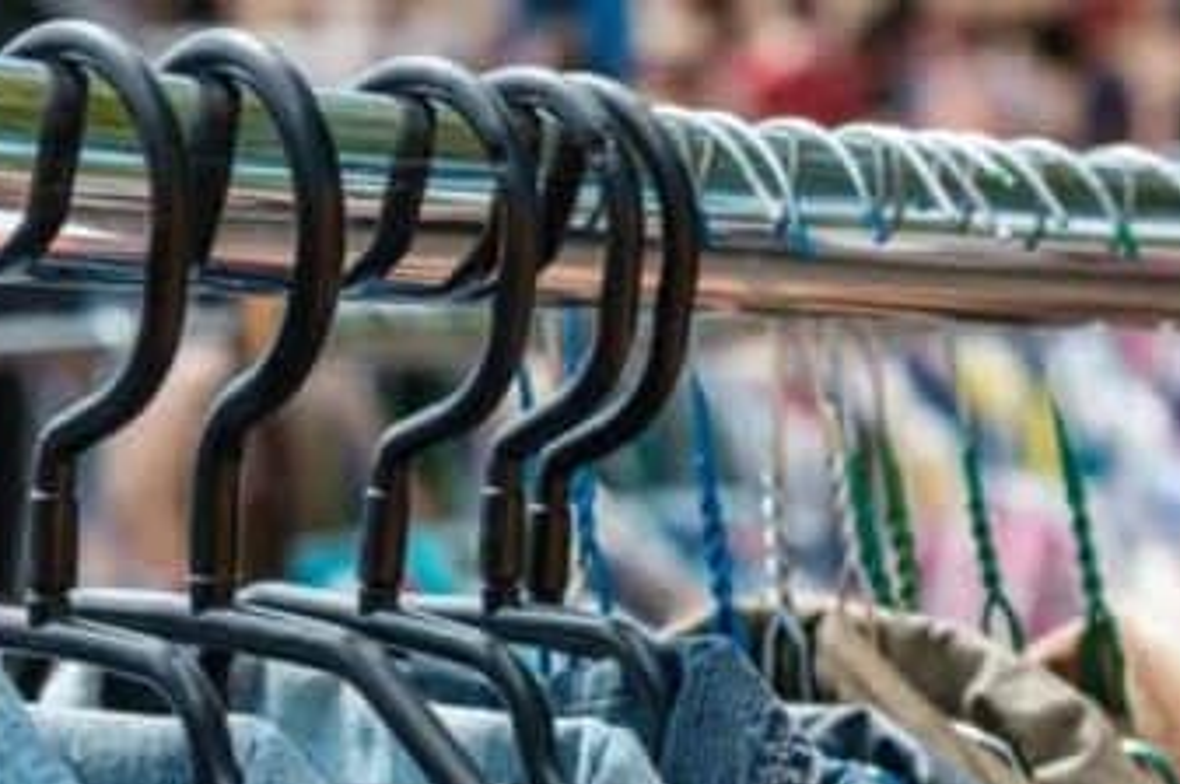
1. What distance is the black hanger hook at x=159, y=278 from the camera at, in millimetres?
About 943 millimetres.
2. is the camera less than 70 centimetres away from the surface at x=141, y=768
no
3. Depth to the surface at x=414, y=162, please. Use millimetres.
Depth: 1018 millimetres.
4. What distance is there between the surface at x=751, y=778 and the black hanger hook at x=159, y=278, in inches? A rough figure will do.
Approximately 6 inches.
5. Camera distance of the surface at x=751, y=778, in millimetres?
Approximately 992 millimetres.
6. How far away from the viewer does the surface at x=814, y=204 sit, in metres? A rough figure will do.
The camera is 1.14 metres from the surface at x=814, y=204.
